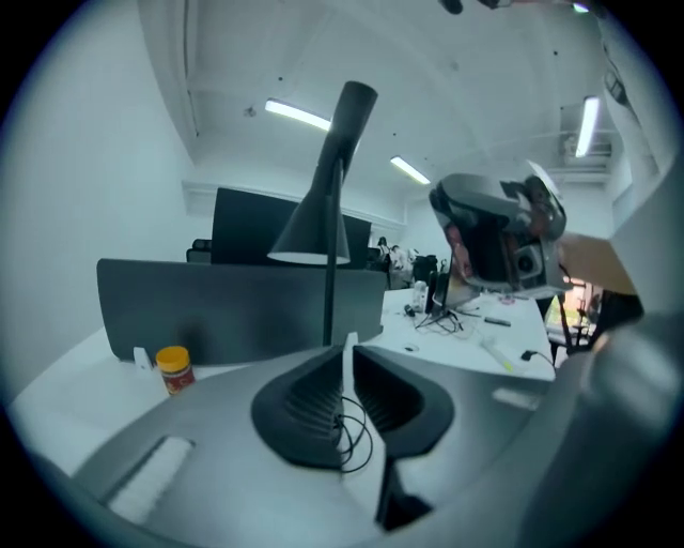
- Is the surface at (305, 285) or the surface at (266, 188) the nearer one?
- the surface at (305, 285)
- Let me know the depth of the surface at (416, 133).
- approximately 238 cm
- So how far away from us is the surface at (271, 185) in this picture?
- approximately 295 cm
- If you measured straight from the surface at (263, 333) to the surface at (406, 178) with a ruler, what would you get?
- approximately 508 cm
